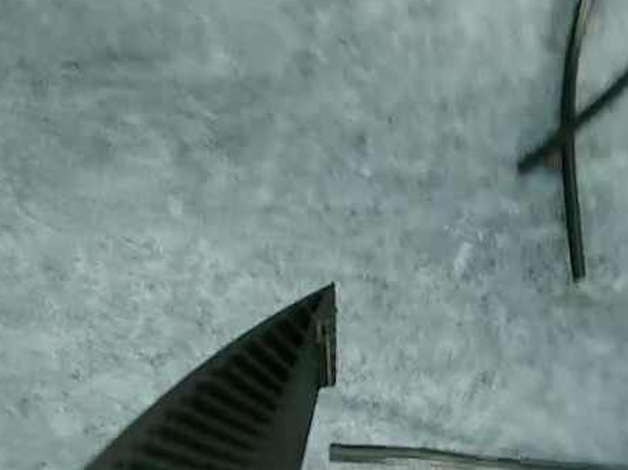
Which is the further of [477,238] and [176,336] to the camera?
[176,336]

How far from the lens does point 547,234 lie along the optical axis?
176 mm

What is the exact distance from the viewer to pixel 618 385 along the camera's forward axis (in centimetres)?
18.1

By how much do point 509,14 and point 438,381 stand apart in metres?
0.108

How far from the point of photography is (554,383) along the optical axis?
0.184 metres

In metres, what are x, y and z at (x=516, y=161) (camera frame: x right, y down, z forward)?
(0.057, -0.021, 0.174)

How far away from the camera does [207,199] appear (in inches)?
7.62

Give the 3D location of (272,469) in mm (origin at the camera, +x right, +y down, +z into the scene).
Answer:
(-6, 35, 97)

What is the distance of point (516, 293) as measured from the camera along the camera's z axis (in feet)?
0.594

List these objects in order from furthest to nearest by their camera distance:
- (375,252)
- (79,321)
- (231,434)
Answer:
(79,321) → (375,252) → (231,434)

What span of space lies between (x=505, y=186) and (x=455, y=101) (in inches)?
1.11

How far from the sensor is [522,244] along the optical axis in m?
0.178

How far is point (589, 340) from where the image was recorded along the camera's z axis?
0.180 metres

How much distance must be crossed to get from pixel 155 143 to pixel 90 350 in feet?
0.233

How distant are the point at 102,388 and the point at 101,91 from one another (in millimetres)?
94

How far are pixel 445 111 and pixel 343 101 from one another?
0.029 meters

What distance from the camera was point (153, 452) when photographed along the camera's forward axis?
89 mm

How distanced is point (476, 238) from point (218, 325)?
0.084m

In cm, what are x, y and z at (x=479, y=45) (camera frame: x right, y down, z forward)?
(4.5, -5.2, 17.0)

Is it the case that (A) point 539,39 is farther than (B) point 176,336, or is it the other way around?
(B) point 176,336

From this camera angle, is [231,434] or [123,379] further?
[123,379]

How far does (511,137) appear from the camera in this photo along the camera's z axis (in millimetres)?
173

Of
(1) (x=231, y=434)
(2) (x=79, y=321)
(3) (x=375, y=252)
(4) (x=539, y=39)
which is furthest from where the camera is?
(2) (x=79, y=321)
